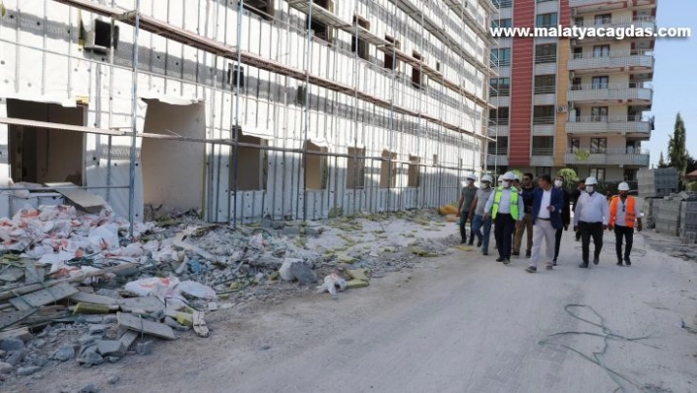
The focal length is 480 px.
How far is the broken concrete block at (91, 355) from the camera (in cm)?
390.2
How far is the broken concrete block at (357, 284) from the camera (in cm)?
684.8
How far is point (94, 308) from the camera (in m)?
4.801
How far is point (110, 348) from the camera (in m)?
4.035
